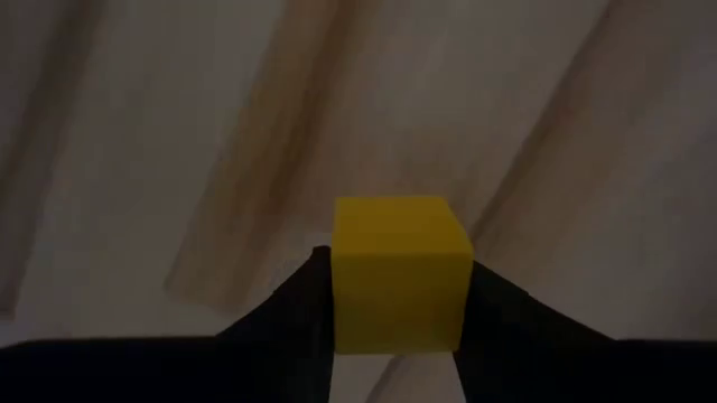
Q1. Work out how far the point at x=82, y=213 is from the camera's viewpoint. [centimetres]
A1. Approx. 11.9 cm

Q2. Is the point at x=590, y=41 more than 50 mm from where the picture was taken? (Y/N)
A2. Y

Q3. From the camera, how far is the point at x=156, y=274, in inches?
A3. Approx. 5.0 in

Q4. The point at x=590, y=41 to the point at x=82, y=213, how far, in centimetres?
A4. Approx. 18.2 cm

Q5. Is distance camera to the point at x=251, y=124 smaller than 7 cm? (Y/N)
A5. N

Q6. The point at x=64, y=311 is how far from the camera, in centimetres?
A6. Approx. 12.7 cm

